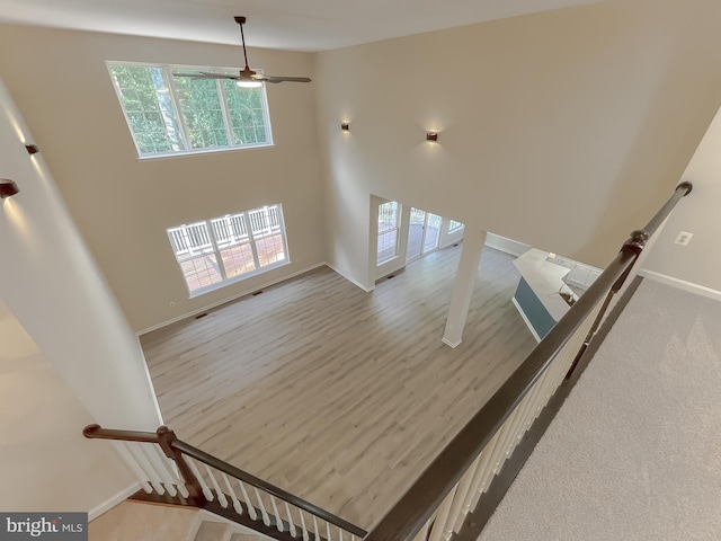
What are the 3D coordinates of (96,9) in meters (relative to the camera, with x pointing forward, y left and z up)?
(2.75, 2.41, 2.37)

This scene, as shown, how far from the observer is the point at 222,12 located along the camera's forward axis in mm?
2982

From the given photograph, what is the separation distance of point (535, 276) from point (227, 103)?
22.0ft

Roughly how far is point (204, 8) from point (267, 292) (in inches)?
203

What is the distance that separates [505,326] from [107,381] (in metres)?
6.14

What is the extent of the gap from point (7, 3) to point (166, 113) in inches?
96.9

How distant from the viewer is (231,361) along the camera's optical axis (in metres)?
5.26

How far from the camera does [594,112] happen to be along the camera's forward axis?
9.64ft

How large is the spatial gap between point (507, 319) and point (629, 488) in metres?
5.43

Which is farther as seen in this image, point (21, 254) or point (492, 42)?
point (492, 42)

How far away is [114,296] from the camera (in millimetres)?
4973

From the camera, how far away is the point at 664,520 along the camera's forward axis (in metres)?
1.12

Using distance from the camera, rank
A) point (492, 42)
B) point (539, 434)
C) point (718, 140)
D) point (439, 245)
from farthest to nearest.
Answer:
point (439, 245) > point (492, 42) > point (718, 140) > point (539, 434)

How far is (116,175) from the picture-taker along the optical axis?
4.68 metres

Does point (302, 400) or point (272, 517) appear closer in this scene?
point (272, 517)

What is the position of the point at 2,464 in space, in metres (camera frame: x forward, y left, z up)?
(1.91, 2.27, -1.23)

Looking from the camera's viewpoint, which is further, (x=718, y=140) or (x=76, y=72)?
(x=76, y=72)

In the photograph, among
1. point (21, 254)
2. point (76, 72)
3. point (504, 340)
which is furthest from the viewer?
point (504, 340)

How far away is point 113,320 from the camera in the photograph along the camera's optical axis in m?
3.85

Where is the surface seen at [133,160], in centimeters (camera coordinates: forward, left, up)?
(475, 358, 173)

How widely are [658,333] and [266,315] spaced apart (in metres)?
5.86

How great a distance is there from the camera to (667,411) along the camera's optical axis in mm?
1500

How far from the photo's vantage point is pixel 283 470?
3801mm
